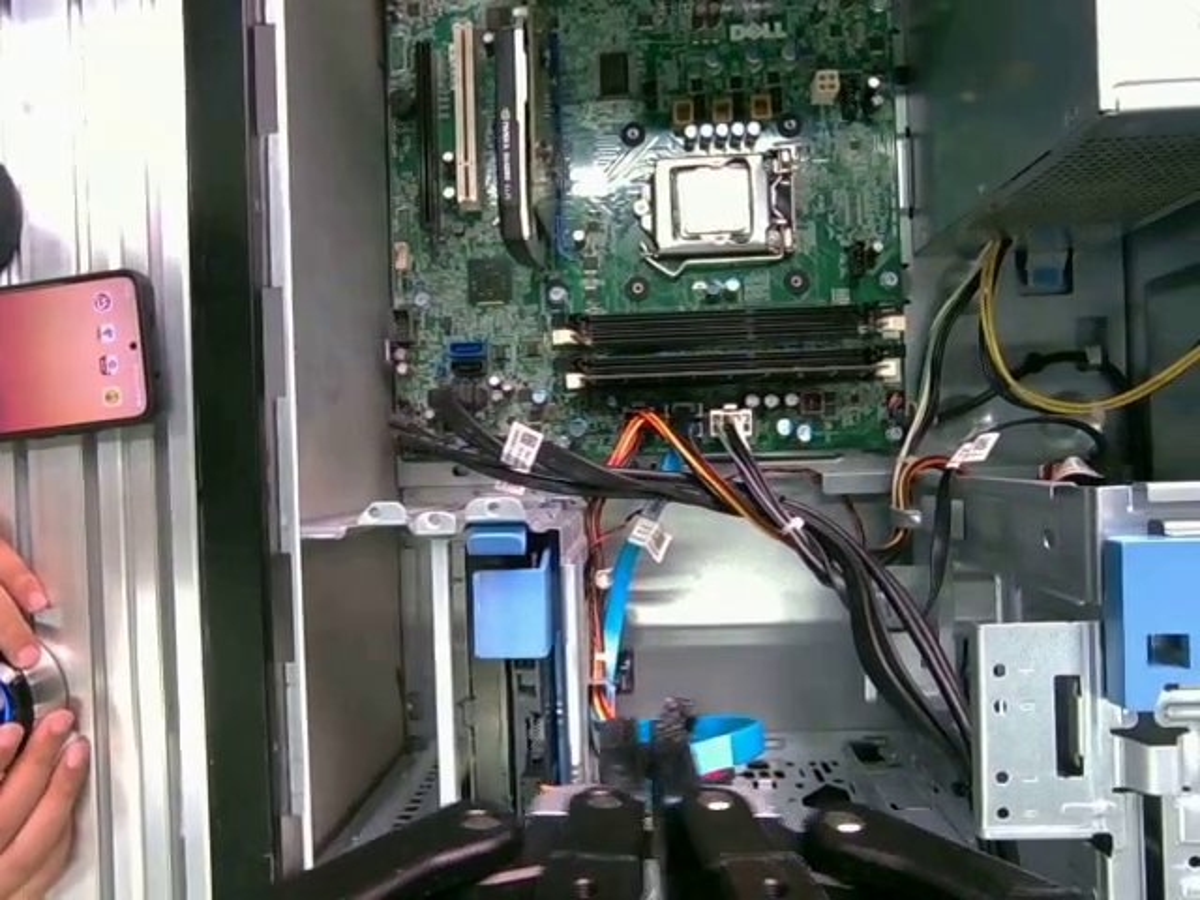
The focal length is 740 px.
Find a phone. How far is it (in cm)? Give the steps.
Location: (72, 357)
Edge pixels: (69, 276), (82, 431)
Apparent span = √((82 − 69)² + (431 − 276)²) = 156 px
Actual span ≈ 8.0 cm
Depth = focal length × actual span ÷ apparent span = 740 × 8.0 ÷ 156 = 37.9 cm
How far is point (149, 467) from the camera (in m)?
0.39
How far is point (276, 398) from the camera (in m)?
0.21
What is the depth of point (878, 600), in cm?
27.1
